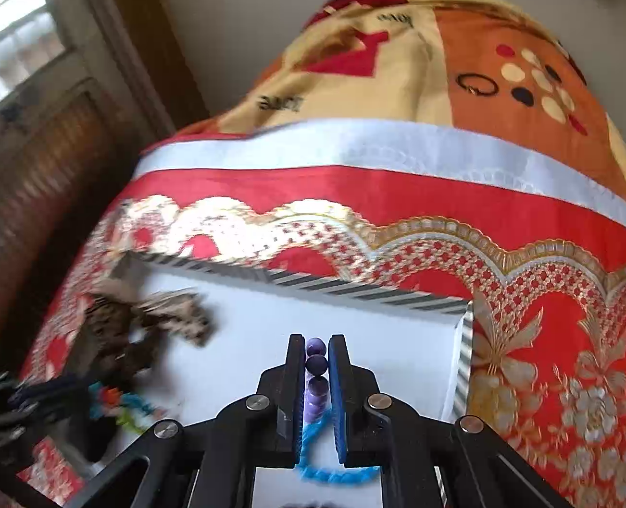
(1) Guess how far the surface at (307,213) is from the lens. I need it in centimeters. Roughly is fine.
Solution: Somewhere near 25 centimeters.
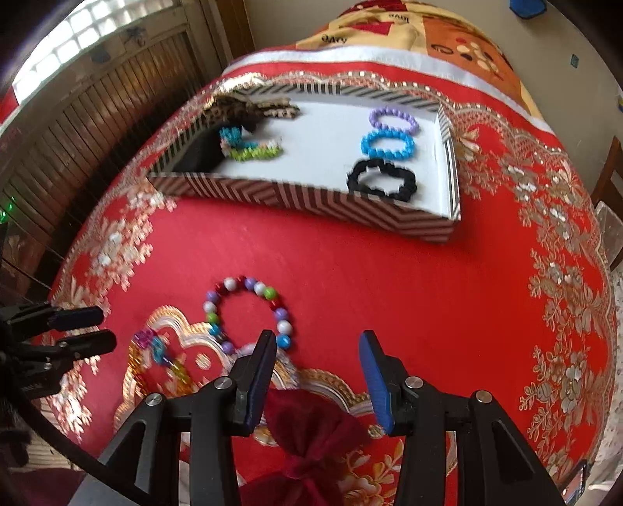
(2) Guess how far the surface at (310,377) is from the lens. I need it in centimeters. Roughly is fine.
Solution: Somewhere near 15 centimeters.
